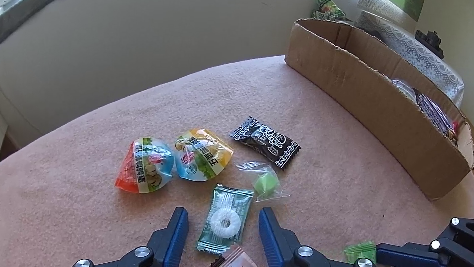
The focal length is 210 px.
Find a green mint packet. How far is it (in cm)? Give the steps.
Pixel: (226, 222)
Edges: (207, 214), (243, 225)
Size in the image = √((243 - 207)² + (225 - 214)²) = 38 px
Actual size ≈ 2.2 cm
Distance = focal length · actual size / size in the image = 210 · 2.2 / 38 = 12.2 cm
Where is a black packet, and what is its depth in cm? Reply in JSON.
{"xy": [266, 141], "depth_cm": 15.3}
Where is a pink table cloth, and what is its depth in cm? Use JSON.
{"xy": [60, 205], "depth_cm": 12.0}
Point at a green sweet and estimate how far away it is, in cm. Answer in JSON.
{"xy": [264, 185], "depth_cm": 12.7}
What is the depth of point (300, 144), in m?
0.162
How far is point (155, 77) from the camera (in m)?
0.574
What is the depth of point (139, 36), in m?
0.452
